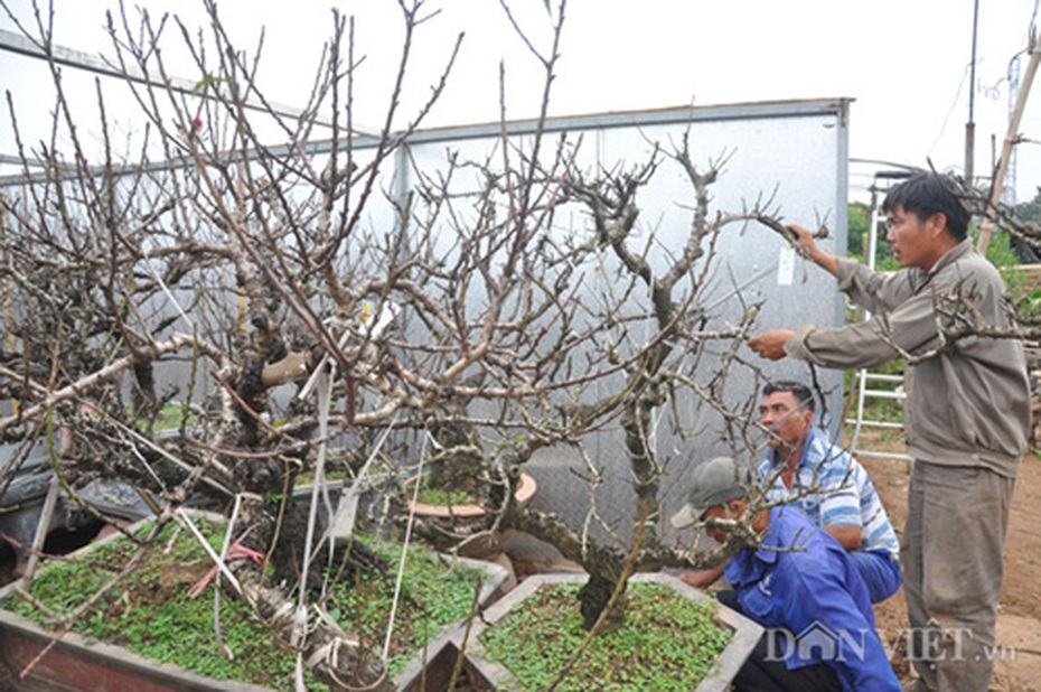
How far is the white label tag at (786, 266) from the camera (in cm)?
407.4
